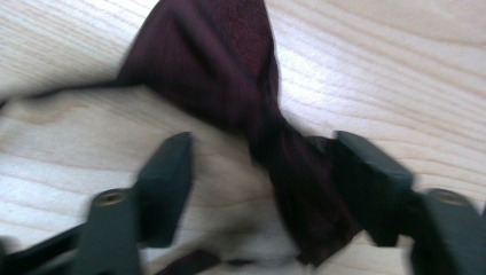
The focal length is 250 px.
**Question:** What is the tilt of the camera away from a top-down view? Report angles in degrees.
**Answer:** 12°

